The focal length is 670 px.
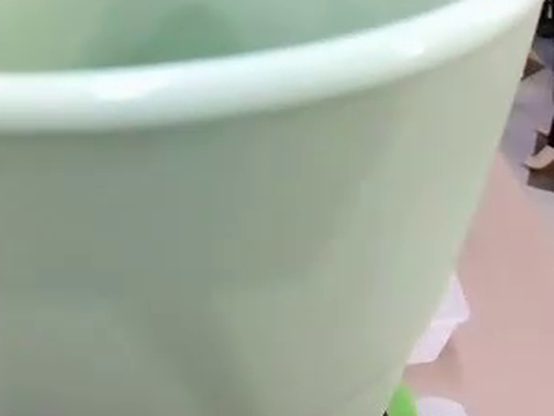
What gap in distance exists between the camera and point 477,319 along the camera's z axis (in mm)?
576

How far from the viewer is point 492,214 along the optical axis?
0.678 metres

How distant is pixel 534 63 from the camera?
2.621m

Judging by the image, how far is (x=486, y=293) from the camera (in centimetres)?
59.8

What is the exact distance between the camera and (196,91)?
0.043 meters

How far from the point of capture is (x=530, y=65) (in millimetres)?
2628

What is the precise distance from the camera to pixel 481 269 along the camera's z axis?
62.1cm

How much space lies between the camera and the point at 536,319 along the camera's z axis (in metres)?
0.572

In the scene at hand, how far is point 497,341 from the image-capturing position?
55.8 centimetres
